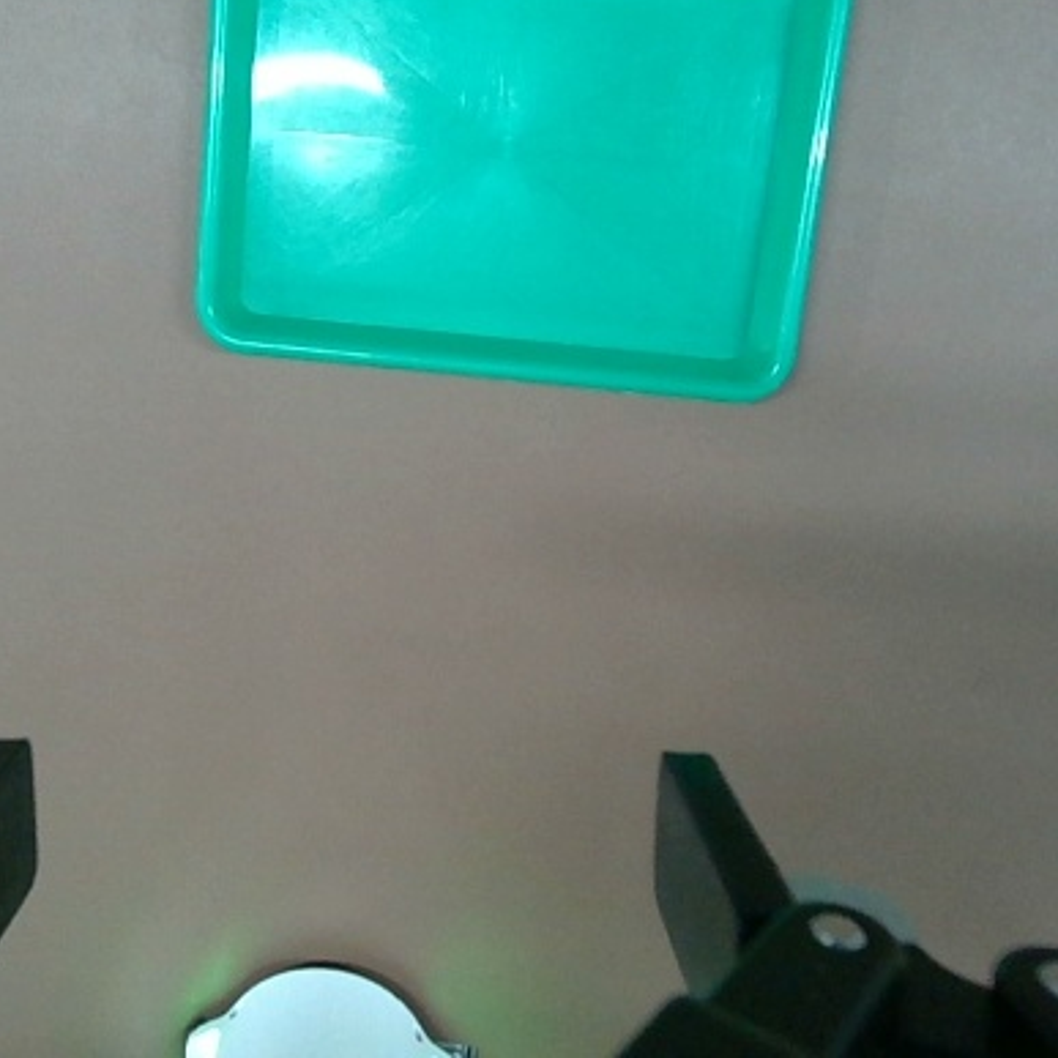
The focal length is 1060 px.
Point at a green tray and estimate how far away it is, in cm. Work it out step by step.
Pixel: (217, 157)
Endpoints: (206, 113), (827, 167)
Span in pixels = √((827 − 206)² + (167 − 113)²) = 623 px
Physical span ≈ 33.8 cm
Distance from the camera = focal length × physical span ÷ span in pixels = 1060 × 33.8 ÷ 623 = 57.5 cm
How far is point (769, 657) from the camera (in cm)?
64.8
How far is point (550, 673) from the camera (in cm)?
65.8
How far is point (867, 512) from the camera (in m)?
0.63
